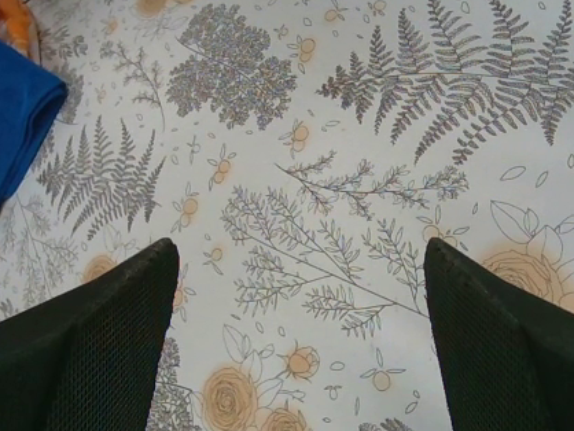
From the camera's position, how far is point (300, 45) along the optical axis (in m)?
0.344

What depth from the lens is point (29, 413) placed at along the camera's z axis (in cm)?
7.4

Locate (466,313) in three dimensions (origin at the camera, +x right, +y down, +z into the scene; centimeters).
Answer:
(3.6, 2.0, 11.0)

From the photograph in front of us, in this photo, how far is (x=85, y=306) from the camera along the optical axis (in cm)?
9.8

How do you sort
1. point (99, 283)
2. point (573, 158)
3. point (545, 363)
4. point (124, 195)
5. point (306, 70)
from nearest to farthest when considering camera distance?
1. point (545, 363)
2. point (99, 283)
3. point (573, 158)
4. point (306, 70)
5. point (124, 195)

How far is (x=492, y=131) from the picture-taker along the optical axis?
26.4 cm

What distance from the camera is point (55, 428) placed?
8.1 centimetres

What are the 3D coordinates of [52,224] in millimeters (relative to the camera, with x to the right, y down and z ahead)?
(-193, 7, 451)

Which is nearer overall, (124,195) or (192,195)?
(192,195)

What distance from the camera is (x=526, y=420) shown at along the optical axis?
0.081m

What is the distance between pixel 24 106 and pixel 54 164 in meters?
0.057

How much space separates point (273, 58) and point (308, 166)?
85 millimetres

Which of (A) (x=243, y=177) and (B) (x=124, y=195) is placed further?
(B) (x=124, y=195)

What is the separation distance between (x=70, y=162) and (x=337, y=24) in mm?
258

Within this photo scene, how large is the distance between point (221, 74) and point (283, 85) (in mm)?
58

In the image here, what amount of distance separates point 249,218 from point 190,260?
0.052 m

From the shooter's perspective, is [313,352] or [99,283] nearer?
[99,283]

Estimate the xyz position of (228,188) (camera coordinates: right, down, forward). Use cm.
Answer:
(-3.8, -1.8, 35.3)

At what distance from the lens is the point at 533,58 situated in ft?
0.851

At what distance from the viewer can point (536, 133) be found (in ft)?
0.828

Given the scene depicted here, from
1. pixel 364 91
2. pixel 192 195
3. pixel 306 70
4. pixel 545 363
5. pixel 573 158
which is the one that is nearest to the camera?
pixel 545 363

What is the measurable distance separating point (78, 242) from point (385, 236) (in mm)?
257

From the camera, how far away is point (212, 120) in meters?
0.374
